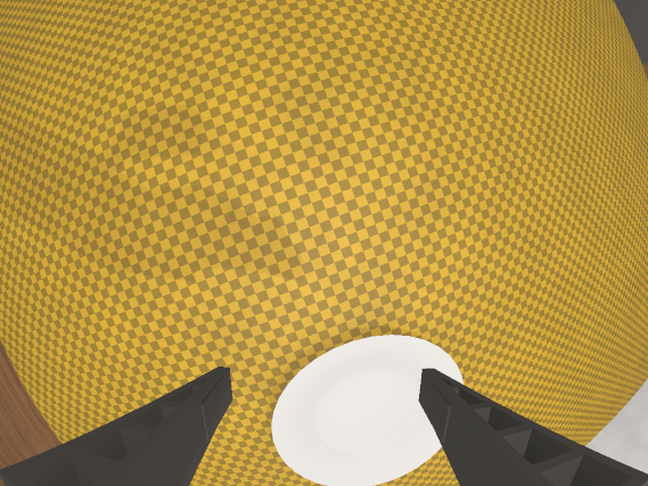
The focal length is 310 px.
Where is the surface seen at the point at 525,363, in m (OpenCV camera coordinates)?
(0.260, 0.157, 0.328)

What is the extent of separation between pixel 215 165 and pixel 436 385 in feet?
0.784

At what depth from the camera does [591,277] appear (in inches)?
13.09

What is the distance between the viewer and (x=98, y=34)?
0.222 metres

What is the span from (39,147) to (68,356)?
9.10 inches

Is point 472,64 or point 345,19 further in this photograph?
point 472,64

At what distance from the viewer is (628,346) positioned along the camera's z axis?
14.74 inches

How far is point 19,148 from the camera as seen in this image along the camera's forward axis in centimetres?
22.2

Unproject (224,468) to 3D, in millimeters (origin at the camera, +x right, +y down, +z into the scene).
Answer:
(-116, 265, 291)

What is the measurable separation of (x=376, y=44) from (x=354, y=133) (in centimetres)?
9.9

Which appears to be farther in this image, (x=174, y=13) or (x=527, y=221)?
(x=527, y=221)

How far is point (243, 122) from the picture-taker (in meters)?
0.256

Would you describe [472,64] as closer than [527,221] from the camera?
Yes

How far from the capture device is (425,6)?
264 mm

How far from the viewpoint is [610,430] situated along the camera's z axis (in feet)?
1.443

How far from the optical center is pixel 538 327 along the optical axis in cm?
32.4

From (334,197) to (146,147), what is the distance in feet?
0.590
